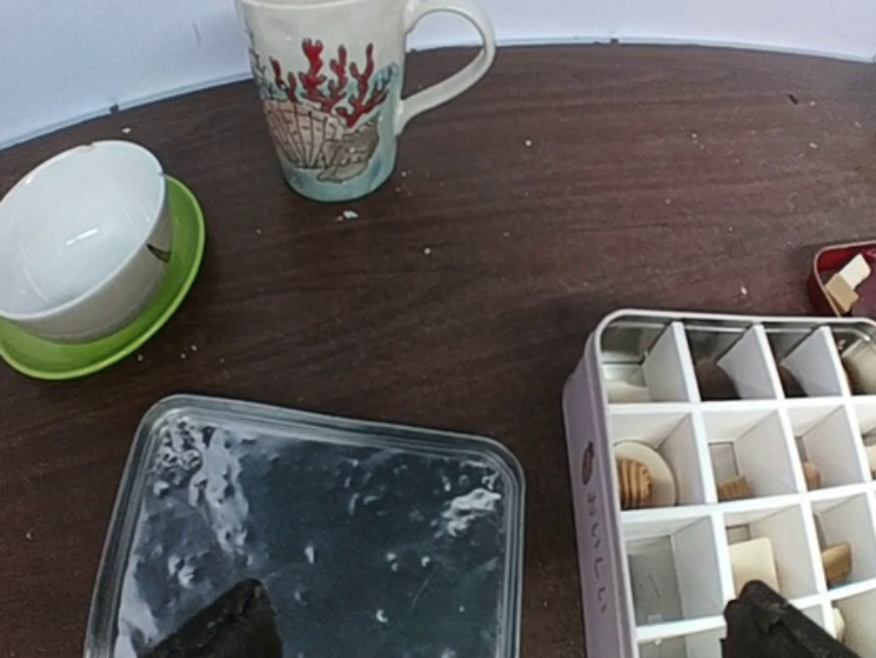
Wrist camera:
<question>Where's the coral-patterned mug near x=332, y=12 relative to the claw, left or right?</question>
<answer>The answer is left.</answer>
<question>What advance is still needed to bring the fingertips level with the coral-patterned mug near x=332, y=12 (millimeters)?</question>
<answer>Something like 191 millimeters.</answer>
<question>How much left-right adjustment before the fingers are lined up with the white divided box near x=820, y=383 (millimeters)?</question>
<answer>Around 168 millimeters to the right.</answer>
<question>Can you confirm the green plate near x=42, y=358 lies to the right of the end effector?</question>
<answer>No</answer>
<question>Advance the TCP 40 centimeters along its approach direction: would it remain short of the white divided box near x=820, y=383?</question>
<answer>No</answer>
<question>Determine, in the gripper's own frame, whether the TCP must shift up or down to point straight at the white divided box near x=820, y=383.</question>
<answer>Go down.</answer>
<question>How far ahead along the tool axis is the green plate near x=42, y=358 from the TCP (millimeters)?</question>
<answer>Roughly 143 millimeters.</answer>
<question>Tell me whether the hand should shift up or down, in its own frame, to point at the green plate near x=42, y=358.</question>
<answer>Move the gripper down.</answer>
